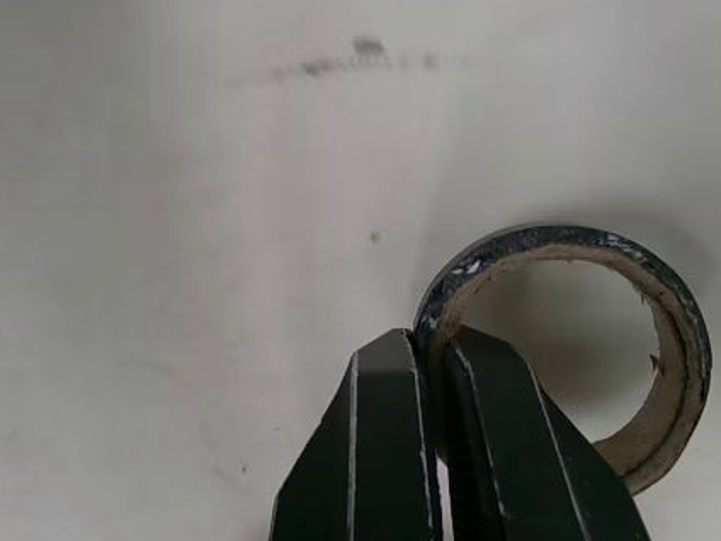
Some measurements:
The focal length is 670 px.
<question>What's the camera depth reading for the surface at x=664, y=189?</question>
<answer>About 4.1 inches.</answer>
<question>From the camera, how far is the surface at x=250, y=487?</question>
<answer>About 4.5 inches.</answer>
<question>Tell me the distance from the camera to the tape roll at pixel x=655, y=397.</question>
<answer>About 4.0 inches.</answer>
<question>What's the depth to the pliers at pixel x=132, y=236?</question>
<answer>I don't see any pliers in this image.</answer>
